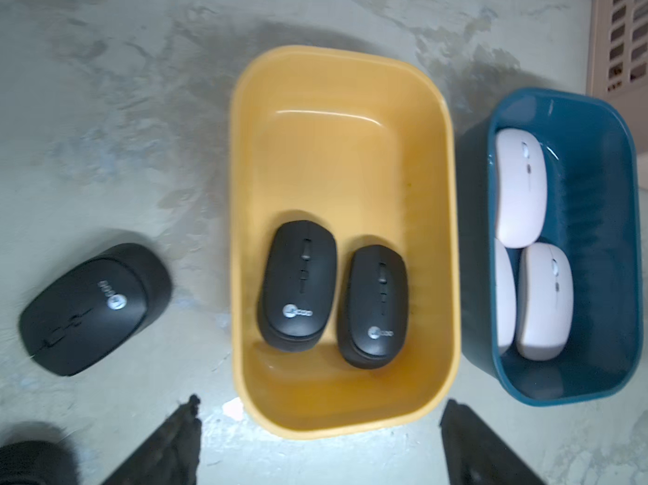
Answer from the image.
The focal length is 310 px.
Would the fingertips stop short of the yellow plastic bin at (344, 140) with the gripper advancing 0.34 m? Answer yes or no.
No.
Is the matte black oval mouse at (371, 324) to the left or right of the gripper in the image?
Right.
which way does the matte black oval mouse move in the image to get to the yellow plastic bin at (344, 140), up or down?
Up.
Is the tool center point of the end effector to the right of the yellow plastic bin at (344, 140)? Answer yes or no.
No.
